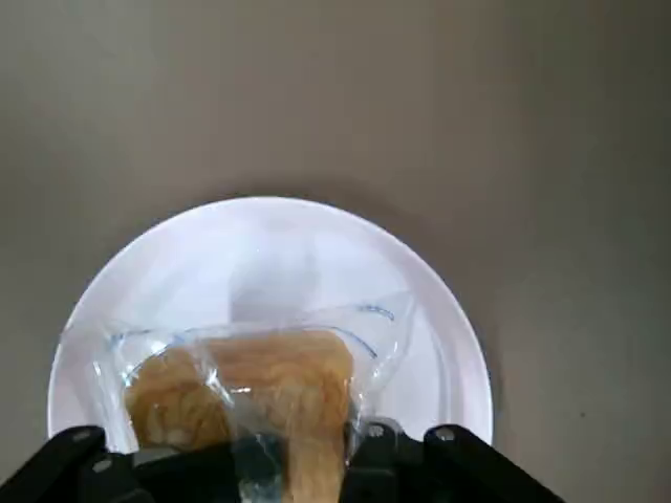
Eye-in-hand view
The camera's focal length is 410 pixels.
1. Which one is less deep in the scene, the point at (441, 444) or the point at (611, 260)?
point at (441, 444)
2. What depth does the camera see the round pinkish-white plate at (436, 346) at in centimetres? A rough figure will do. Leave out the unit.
17
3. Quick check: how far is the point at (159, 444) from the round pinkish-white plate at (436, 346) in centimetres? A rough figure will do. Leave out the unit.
11
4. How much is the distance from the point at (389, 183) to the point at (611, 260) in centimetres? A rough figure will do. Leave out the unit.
11
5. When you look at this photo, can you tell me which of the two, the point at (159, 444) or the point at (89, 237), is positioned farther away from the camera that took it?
point at (89, 237)
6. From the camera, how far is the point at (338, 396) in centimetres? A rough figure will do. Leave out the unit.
13
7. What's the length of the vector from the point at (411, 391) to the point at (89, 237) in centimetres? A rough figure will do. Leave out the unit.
16
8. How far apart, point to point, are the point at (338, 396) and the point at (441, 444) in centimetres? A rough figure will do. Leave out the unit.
4
